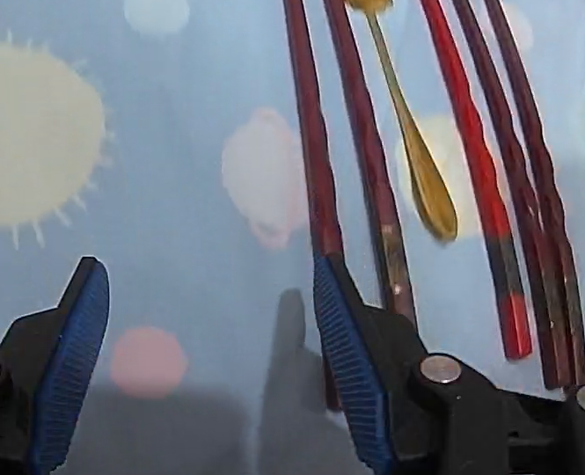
### Estimate depth: pixel 12,376. (in cm) Format: JSON
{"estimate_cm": 7.8}

### Using depth, how far is pixel 12,376 from pixel 289,7? (in cm) Format: JSON
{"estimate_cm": 16.0}

### Camera-wise, pixel 359,384 or pixel 117,257, which is closer? Format: JSON
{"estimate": "pixel 359,384"}

